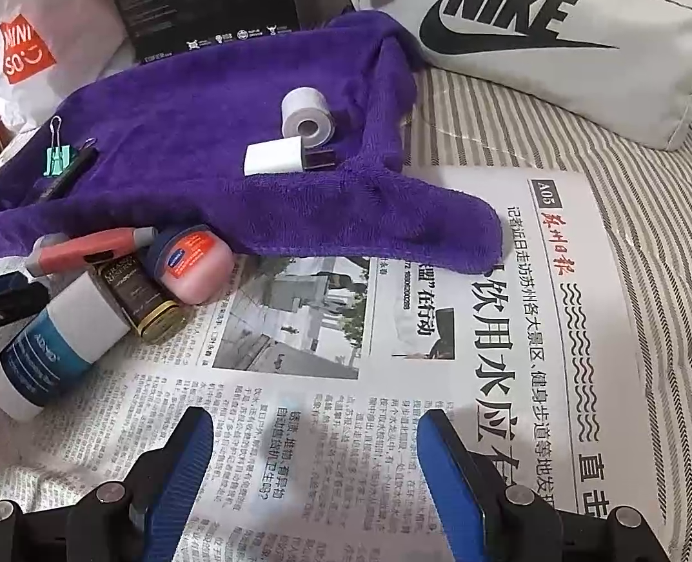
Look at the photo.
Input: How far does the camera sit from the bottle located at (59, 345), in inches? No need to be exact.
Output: 6 inches
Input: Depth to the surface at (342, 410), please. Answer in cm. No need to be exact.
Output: 14 centimetres
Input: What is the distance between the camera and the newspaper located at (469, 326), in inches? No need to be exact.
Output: 6 inches
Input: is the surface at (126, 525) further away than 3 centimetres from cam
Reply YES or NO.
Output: YES
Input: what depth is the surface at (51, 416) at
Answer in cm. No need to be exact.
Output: 14 centimetres
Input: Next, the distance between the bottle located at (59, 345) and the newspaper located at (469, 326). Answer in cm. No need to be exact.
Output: 18 centimetres
